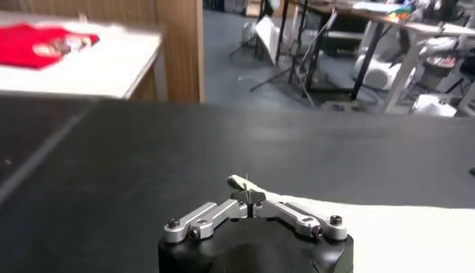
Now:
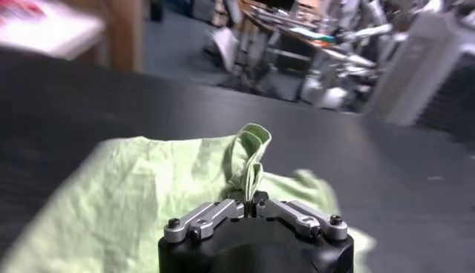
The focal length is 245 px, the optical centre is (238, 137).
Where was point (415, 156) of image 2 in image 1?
out of view
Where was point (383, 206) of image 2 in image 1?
out of view
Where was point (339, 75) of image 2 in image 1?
[420, 51]
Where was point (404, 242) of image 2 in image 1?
out of view
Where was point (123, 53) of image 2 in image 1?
[181, 68]
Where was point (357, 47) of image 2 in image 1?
[430, 14]
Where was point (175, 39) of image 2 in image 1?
[212, 37]
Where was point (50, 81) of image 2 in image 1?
[129, 145]
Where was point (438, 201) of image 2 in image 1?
out of view
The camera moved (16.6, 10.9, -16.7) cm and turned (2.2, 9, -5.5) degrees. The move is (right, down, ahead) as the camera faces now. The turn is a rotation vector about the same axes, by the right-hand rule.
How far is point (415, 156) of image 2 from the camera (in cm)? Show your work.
Same point in image 1: out of view, so can't triangulate
Depth by eye ≈ 58.8 cm
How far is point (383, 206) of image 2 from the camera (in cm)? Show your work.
Same point in image 1: out of view, so can't triangulate
Depth by eye ≈ 40.0 cm
